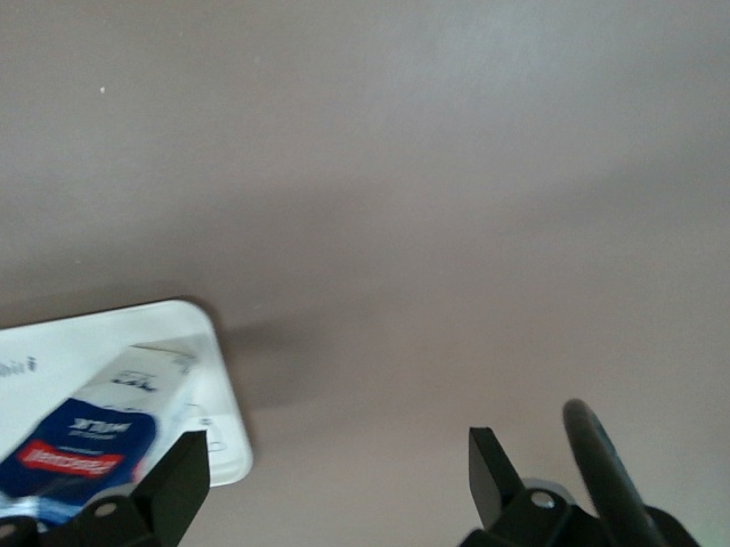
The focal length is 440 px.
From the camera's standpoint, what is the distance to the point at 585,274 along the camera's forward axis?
1.409 feet

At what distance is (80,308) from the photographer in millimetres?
425

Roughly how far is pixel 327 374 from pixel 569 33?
380mm

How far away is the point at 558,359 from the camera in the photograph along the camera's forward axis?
456mm

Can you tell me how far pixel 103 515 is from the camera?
0.101m

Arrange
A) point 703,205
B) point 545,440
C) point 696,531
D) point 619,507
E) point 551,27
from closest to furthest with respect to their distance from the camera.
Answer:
point 619,507 → point 551,27 → point 703,205 → point 545,440 → point 696,531

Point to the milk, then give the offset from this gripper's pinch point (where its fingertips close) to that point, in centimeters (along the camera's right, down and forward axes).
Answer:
(80, 439), offset (-18.5, 5.2, 13.4)

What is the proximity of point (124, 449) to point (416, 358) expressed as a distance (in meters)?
0.266

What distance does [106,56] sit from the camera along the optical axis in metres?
0.361

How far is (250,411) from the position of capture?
46.4cm

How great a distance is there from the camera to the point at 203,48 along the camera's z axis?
36.1 cm

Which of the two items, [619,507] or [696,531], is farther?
[696,531]

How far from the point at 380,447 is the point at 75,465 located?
0.293 metres

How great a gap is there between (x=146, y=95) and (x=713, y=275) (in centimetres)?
55.5

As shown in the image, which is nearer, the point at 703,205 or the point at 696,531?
the point at 703,205

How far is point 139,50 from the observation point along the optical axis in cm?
36.0

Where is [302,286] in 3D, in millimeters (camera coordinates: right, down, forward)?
(-62, 11, 425)

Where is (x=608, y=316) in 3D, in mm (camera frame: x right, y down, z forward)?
(243, 41, 444)
